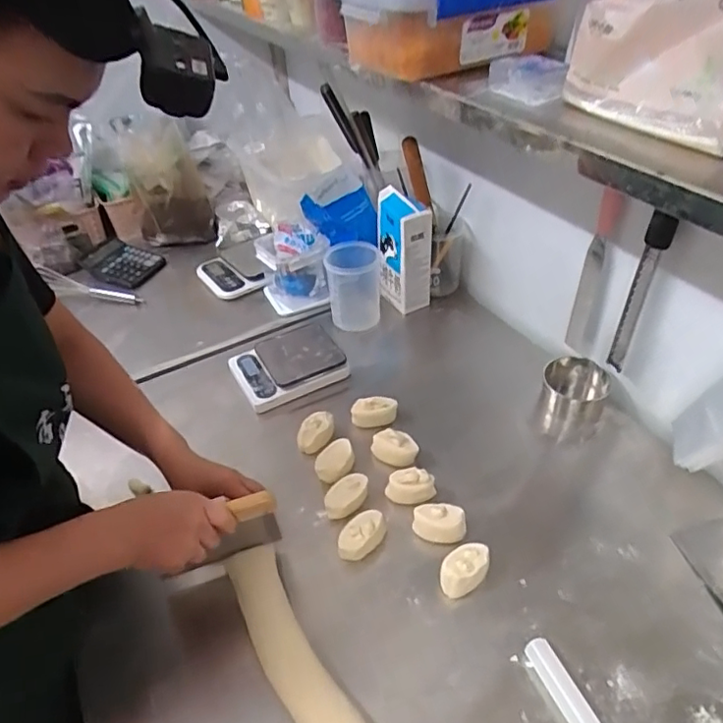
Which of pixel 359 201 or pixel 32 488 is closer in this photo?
pixel 32 488

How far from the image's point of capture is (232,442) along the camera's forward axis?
0.886 meters

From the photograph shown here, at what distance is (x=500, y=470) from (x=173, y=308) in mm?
731

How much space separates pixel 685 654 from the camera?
610mm

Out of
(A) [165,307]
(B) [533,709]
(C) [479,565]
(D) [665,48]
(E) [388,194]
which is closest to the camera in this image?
(D) [665,48]

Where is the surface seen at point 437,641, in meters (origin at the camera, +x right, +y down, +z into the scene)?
(0.085, 0.313, 0.635)

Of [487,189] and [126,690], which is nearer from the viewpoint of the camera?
[126,690]

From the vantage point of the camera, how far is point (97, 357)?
71.4 cm

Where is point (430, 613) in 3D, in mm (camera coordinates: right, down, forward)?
(80, 292, 659)

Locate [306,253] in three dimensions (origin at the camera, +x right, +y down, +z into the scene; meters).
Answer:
(-0.099, -0.196, 1.035)

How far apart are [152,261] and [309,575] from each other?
85.3cm

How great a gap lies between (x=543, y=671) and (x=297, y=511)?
0.354 meters

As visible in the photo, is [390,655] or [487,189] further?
[487,189]

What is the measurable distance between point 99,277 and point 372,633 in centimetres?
97.5

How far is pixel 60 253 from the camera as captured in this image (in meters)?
1.247

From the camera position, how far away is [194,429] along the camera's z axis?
911 millimetres

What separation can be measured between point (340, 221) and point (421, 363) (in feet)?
0.983

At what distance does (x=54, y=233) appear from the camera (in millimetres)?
1217

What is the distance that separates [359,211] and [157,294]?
460 millimetres

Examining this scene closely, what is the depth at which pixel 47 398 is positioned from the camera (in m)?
0.581

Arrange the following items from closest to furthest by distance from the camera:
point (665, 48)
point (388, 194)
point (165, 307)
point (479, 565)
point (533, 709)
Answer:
point (665, 48)
point (533, 709)
point (479, 565)
point (388, 194)
point (165, 307)

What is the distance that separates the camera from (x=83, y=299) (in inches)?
45.57

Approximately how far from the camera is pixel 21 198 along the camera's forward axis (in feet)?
3.783
